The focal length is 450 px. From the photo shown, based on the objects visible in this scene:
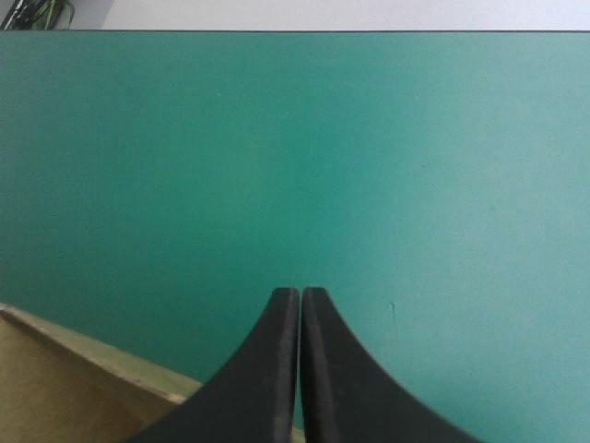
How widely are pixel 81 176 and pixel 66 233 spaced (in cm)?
5.7

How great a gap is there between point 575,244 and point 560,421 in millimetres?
97

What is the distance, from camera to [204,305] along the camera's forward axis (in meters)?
0.34

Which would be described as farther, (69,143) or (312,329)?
(69,143)

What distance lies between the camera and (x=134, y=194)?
0.41 meters

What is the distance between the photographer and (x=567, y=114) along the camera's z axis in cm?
29.4

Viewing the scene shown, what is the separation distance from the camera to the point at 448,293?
281 millimetres

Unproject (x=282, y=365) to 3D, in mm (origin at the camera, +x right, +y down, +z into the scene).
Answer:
(-2, 30, 82)

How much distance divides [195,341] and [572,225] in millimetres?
257

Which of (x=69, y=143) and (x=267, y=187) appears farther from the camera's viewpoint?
(x=69, y=143)

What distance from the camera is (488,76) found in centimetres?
32.5

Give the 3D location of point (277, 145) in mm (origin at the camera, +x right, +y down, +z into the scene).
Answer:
(-13, -45, 375)

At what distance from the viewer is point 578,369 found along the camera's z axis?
24.3 centimetres

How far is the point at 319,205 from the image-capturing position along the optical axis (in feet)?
1.11

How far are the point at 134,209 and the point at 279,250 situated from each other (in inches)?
5.78

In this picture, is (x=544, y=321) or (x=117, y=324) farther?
(x=117, y=324)

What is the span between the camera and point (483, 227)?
0.29m
